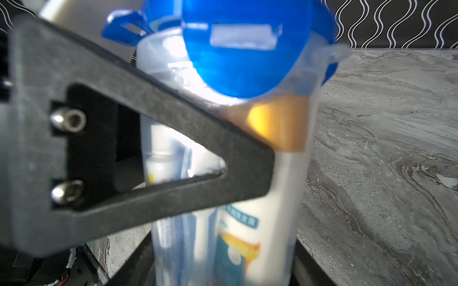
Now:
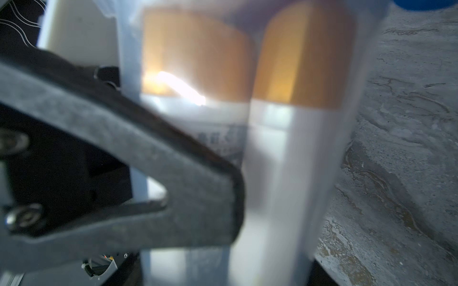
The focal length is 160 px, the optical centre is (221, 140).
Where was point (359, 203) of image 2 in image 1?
[317, 213]
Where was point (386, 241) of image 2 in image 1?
[340, 246]
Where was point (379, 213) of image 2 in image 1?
[333, 221]
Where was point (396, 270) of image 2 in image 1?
[349, 272]
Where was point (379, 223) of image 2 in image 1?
[334, 230]
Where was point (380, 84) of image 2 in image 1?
[326, 112]
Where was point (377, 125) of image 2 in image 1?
[327, 146]
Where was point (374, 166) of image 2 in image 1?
[327, 180]
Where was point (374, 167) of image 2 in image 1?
[327, 181]
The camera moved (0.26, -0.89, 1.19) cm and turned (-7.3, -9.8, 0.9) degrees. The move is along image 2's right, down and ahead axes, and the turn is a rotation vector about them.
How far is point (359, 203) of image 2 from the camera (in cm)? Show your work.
Match in image 1: (317, 213)
Lens distortion: small
Without the rotation = (317, 213) rotated by (7.3, 9.8, -0.9) degrees = (354, 195)
Parallax in y = 195 − 203 = -8 px, too small to triangulate
Estimated depth ≈ 23.8 cm
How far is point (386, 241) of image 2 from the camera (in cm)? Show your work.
Match in image 1: (340, 246)
Lens distortion: small, but non-square pixels can throw off triangulation
Estimated depth ≈ 21.1 cm
